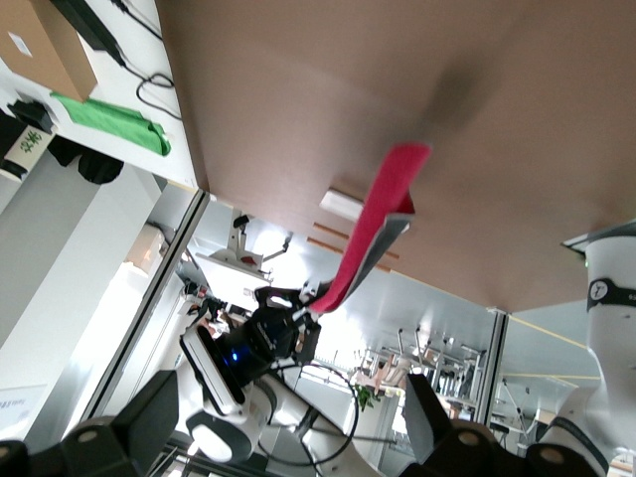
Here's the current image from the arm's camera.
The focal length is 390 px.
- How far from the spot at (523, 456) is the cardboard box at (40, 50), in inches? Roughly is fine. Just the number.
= 41
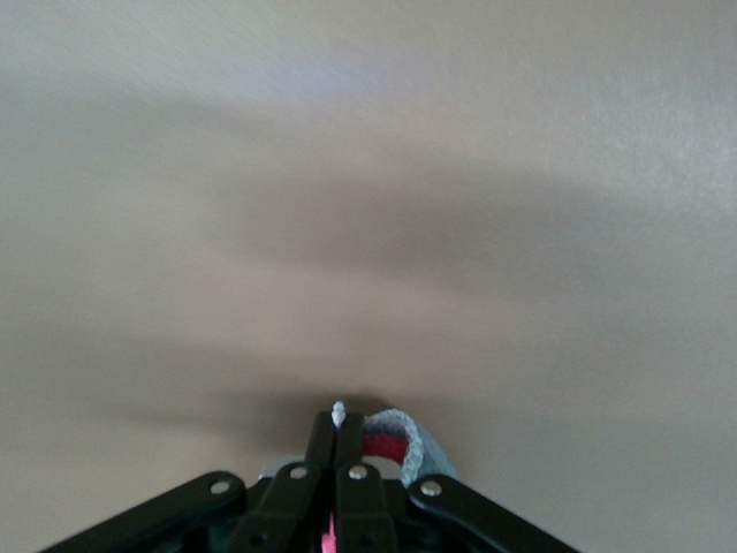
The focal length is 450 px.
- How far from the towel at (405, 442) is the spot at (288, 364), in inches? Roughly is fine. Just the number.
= 2
